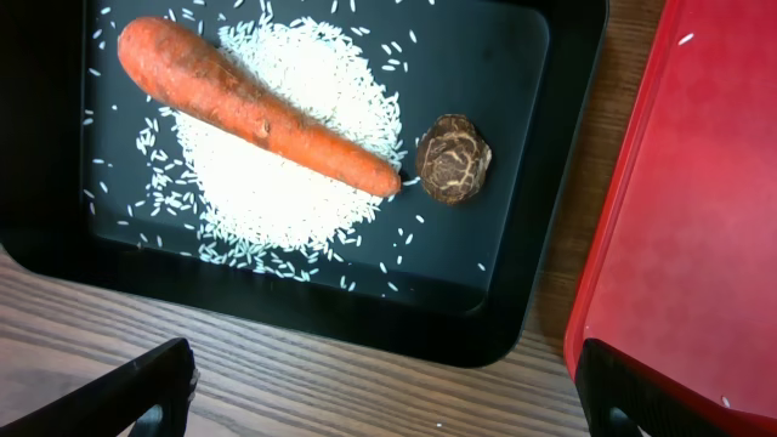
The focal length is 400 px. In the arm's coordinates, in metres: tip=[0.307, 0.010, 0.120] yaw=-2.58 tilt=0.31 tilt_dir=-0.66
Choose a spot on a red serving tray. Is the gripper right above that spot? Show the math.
Red serving tray: pixel (675, 302)
Where the gripper would land: (411, 243)
Error right in the image ≈ 0.145 m
Error up in the image ≈ -0.029 m
Image right, in the arm's axes = (cos(yaw), sin(yaw)) = (cos(-2.58), sin(-2.58)) = (-0.846, -0.533)
Image up, in the arm's axes = (-sin(yaw), cos(yaw)) = (0.533, -0.846)
Move = error right * image right + error up * image up = 0.145 * (-0.846, -0.533) + (-0.029) * (0.533, -0.846) = (-0.138, -0.053) m
Target = tip + move = (0.307, 0.010) + (-0.138, -0.053) = (0.169, -0.043) m
Distance to move = sqrt((-0.138)^2 + (-0.053)^2) = 0.148 m
Lined up (within 0.02 m)? 0.148 >= 0.02, so no
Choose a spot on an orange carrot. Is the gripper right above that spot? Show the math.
Orange carrot: pixel (174, 64)
Where the gripper would land: (411, 243)
Error right in the image ≈ -0.106 m
Error up in the image ≈ 0.087 m
Image right, in the arm's axes = (cos(yaw), sin(yaw)) = (cos(-2.58), sin(-2.58)) = (-0.846, -0.533)
Image up, in the arm's axes = (-sin(yaw), cos(yaw)) = (0.533, -0.846)
Move = error right * image right + error up * image up = -0.106 * (-0.846, -0.533) + 0.087 * (0.533, -0.846) = (0.136, -0.017) m
Target = tip + move = (0.307, 0.010) + (0.136, -0.017) = (0.443, -0.007) m
Distance to move = sqrt(0.136^2 + (-0.017)^2) = 0.137 m
Lined up (within 0.02 m)? 0.137 >= 0.02, so no
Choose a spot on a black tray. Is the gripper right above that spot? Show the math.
Black tray: pixel (505, 56)
Where the gripper would land: (411, 243)
Error right in the image ≈ 0.045 m
Error up in the image ≈ 0.098 m
Image right, in the arm's axes = (cos(yaw), sin(yaw)) = (cos(-2.58), sin(-2.58)) = (-0.846, -0.533)
Image up, in the arm's axes = (-sin(yaw), cos(yaw)) = (0.533, -0.846)
Move = error right * image right + error up * image up = 0.045 * (-0.846, -0.533) + 0.098 * (0.533, -0.846) = (0.014, -0.107) m
Target = tip + move = (0.307, 0.010) + (0.014, -0.107) = (0.321, -0.097) m
Distance to move = sqrt(0.014^2 + (-0.107)^2) = 0.108 m
Lined up (within 0.02 m)? 0.108 >= 0.02, so no
